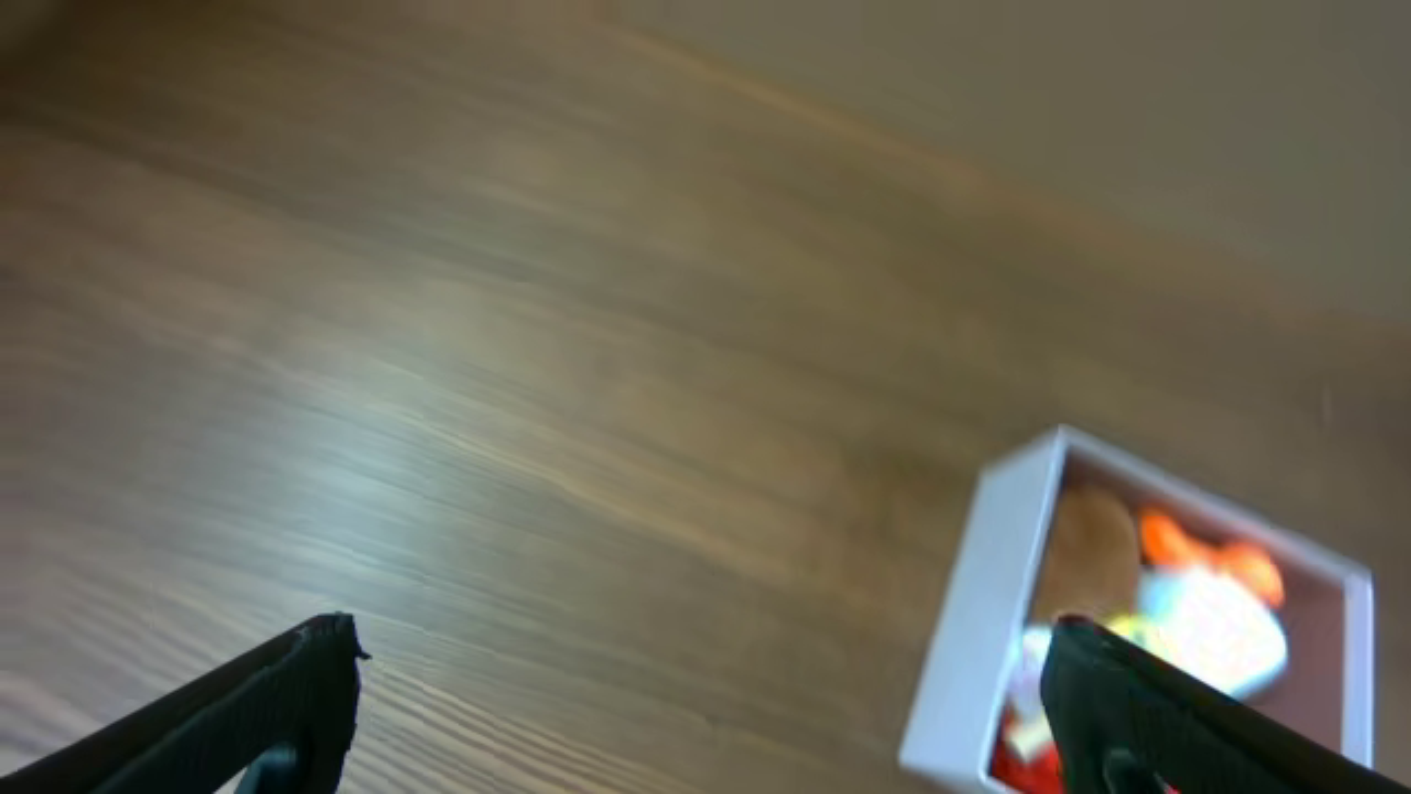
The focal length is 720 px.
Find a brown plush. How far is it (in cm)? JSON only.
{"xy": [1090, 570], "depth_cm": 37.5}
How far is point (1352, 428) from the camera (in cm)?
54.6
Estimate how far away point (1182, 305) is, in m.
0.57
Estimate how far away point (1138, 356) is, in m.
0.54
